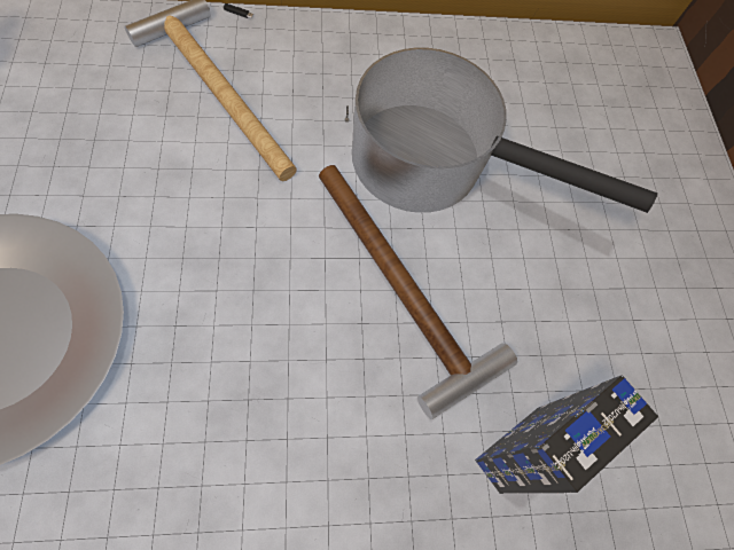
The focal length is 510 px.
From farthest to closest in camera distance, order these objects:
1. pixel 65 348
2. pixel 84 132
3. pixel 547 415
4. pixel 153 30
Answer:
pixel 153 30
pixel 84 132
pixel 65 348
pixel 547 415

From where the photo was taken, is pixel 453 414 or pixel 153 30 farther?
pixel 153 30

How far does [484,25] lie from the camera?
29.91 inches

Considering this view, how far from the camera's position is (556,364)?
1.842ft

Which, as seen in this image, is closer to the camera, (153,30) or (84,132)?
(84,132)

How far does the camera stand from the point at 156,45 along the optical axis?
0.69 metres

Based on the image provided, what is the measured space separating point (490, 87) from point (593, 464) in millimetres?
422

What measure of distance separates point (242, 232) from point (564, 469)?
40.8 centimetres

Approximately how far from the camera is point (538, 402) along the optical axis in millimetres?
543

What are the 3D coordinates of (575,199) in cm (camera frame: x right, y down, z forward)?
(26.5, -9.5, 65.1)

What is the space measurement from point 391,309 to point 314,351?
0.10 metres

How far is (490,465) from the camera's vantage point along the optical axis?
1.579 ft

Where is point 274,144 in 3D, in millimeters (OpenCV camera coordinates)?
(-110, -155, 611)

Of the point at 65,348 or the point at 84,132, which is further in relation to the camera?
the point at 84,132

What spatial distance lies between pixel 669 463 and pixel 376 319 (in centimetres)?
33.8

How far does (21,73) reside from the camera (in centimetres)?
64.6

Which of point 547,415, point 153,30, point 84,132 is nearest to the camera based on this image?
point 547,415

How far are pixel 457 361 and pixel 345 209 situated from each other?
21.2 cm

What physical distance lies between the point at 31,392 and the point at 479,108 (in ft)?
1.89

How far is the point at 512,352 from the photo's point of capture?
21.04 inches

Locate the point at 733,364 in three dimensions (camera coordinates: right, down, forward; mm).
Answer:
(416, 102, 582)

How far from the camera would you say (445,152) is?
65.6cm

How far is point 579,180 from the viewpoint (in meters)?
0.53
